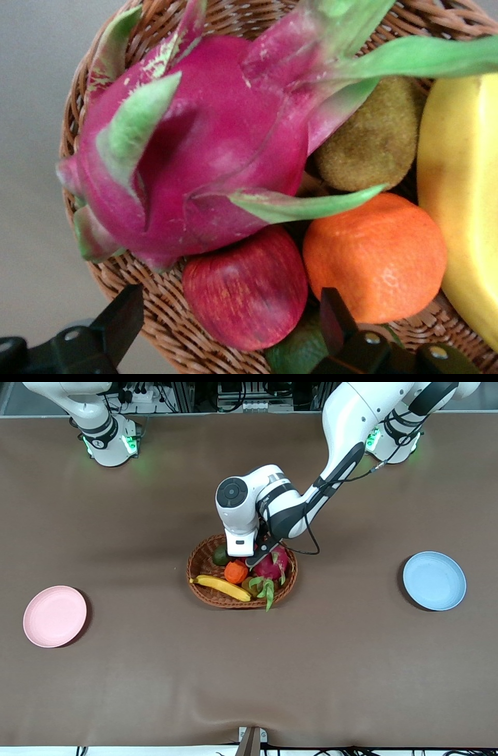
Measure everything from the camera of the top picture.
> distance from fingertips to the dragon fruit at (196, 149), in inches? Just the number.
4
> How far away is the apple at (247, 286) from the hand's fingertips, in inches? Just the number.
1
